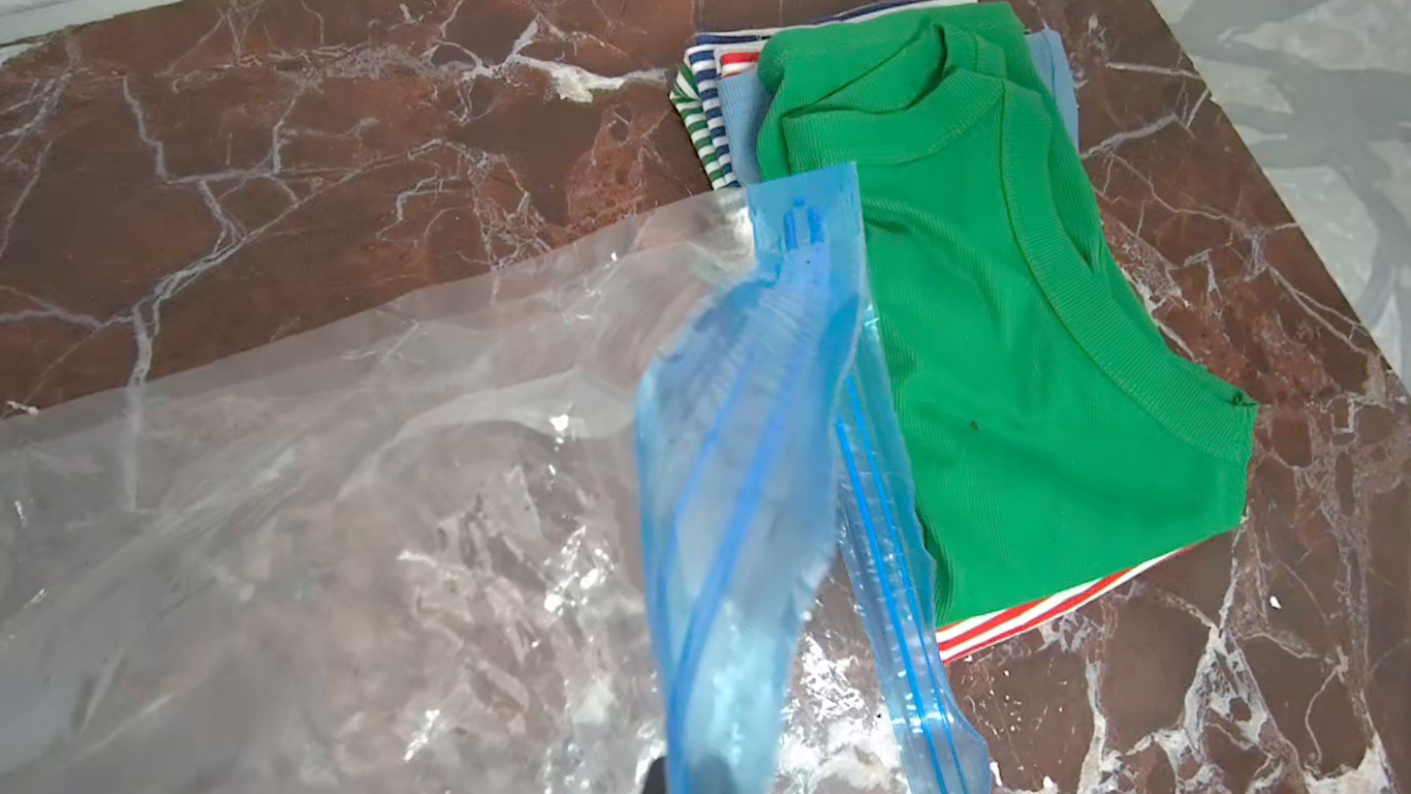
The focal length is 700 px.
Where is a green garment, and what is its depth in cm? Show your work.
Pixel: (1074, 439)
Edge pixels: (902, 13), (1119, 571)
Size in pixels = √((1119 - 902)² + (571 - 13)²) = 599 px
Real size ≈ 27.7 cm
Distance = focal length · real size / size in pixels = 700 · 27.7 / 599 = 32.4 cm
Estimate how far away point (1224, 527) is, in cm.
34.6
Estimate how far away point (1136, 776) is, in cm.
35.4
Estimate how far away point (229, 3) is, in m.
0.342
